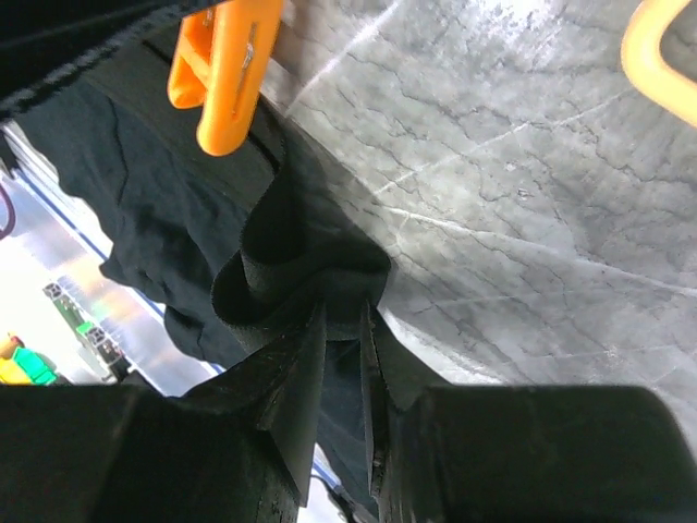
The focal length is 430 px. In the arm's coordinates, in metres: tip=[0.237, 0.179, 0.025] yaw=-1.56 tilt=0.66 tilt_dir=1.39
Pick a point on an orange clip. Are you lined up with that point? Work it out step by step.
Orange clip: pixel (225, 40)
Where the gripper would land, going straight down: (341, 312)
Gap right in the picture ≈ -0.020 m
Gap up in the picture ≈ 0.087 m
Picture right, in the arm's axes = (cos(yaw), sin(yaw)) = (cos(-1.56), sin(-1.56)) = (0.011, -1.000)
Picture up, in the arm's axes = (-sin(yaw), cos(yaw)) = (1.000, 0.011)
Move = gap right · picture right + gap up · picture up = -0.020 · (0.011, -1.000) + 0.087 · (1.000, 0.011) = (0.087, 0.021) m
Goal = tip + move = (0.237, 0.179) + (0.087, 0.021) = (0.324, 0.200) m
Length of the move = √(0.087² + 0.021²) = 0.089 m
Lined up (within 0.02 m)? 0.089 ≥ 0.02, so no
